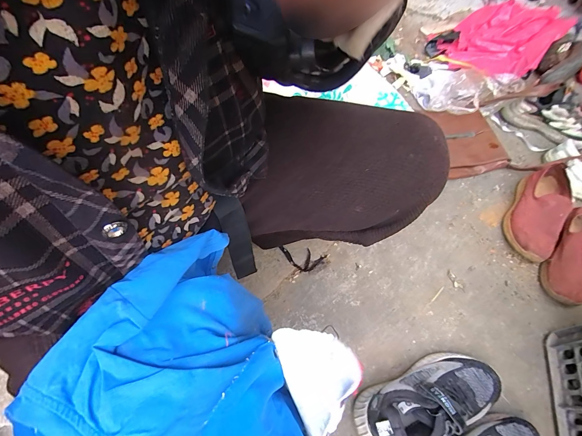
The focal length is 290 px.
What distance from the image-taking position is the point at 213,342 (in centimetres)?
22.3

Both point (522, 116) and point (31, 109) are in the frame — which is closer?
point (31, 109)

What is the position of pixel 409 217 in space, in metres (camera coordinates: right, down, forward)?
(0.124, -0.001, 0.309)

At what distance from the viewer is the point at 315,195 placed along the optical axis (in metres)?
0.30

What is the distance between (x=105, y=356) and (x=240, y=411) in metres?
0.10

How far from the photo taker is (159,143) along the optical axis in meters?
0.19

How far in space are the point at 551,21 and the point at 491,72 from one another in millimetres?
235

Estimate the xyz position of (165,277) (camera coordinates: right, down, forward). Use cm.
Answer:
(-9.8, 4.6, 22.5)

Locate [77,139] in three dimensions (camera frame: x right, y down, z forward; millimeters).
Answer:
(-105, -39, 143)

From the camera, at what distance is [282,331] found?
0.765ft

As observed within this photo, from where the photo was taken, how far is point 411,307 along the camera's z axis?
0.56 metres

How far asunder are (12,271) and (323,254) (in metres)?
0.51

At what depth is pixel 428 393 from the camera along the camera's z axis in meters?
0.42

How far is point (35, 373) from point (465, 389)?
536 millimetres

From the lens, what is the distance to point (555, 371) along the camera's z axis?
49.5 centimetres

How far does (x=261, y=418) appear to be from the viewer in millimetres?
200

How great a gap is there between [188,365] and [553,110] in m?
0.95

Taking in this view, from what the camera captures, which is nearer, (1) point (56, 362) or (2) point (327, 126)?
(1) point (56, 362)

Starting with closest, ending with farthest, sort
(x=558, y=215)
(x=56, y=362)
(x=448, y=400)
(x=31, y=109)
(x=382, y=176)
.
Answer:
1. (x=31, y=109)
2. (x=56, y=362)
3. (x=382, y=176)
4. (x=448, y=400)
5. (x=558, y=215)

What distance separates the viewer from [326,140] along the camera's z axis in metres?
0.30

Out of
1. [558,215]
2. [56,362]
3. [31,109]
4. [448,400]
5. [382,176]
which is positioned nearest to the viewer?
[31,109]

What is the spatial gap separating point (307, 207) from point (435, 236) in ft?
1.44

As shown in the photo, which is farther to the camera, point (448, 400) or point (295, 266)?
point (295, 266)
